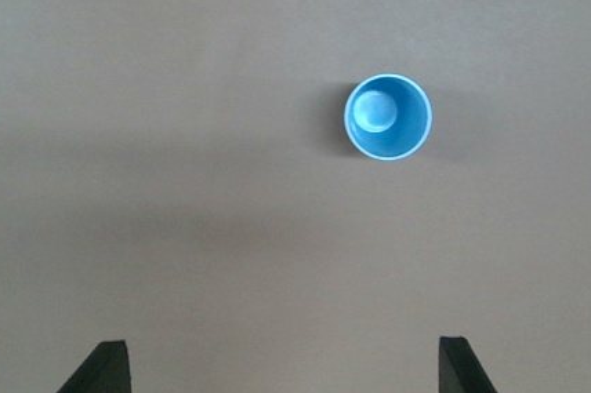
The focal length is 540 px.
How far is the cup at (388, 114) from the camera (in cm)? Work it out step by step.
Physical span ≈ 8.8 cm
Edge pixels: (388, 75), (388, 160)
Apparent span = 160 − 75 = 85 px
Distance from the camera = focal length × physical span ÷ apparent span = 540 × 8.8 ÷ 85 = 55.9 cm
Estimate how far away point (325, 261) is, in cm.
61.5
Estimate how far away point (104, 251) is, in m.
0.61
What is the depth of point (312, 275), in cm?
61.7
